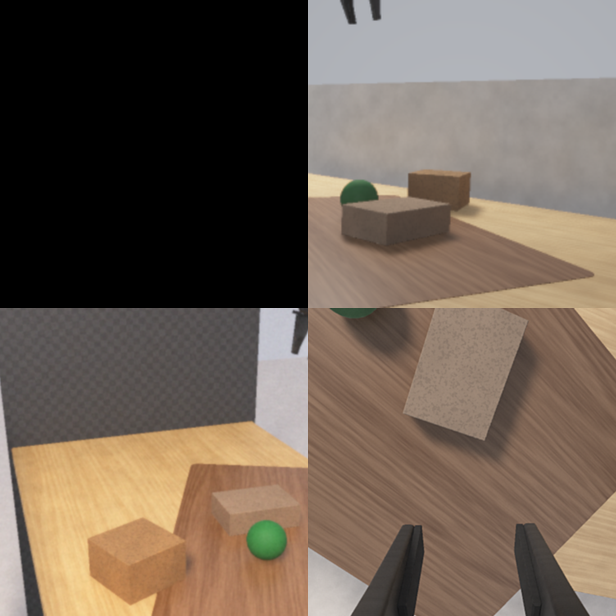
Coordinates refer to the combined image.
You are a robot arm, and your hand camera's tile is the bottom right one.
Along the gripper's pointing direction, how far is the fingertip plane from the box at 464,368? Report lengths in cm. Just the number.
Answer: 27.2
